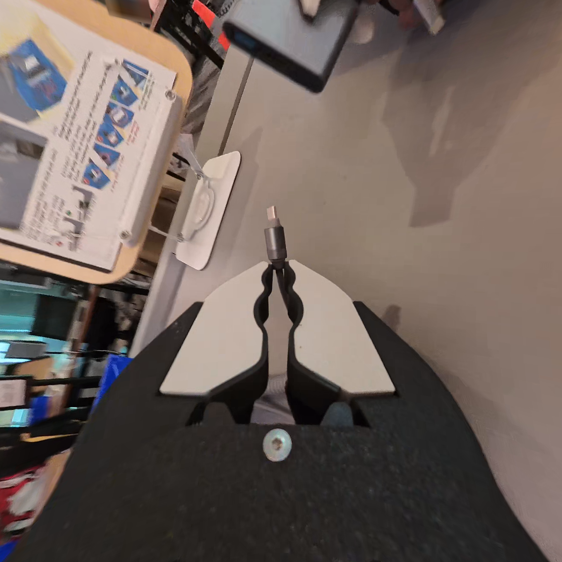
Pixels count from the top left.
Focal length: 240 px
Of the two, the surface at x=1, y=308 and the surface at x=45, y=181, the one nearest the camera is the surface at x=45, y=181.
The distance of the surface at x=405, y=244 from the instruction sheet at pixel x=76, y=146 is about 40.3cm.
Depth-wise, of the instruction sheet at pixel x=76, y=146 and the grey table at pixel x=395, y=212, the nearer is the grey table.
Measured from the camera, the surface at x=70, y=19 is 29.0cm away.
